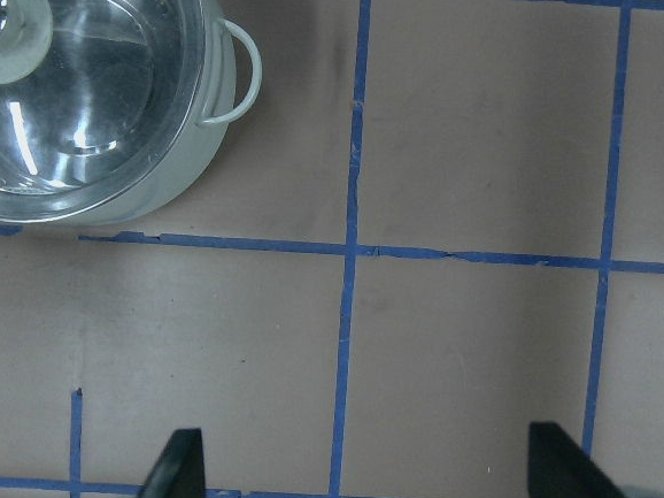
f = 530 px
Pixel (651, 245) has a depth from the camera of 50 centimeters.
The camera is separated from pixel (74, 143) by 39 centimeters.
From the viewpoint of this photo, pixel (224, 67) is 37 centimeters away.
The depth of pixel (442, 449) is 51 centimeters.
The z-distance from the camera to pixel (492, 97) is 49 centimeters.
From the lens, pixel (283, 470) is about 50 centimeters away.
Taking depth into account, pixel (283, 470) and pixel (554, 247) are 33 centimeters apart.
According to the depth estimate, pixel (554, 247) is 50 centimeters from the camera.
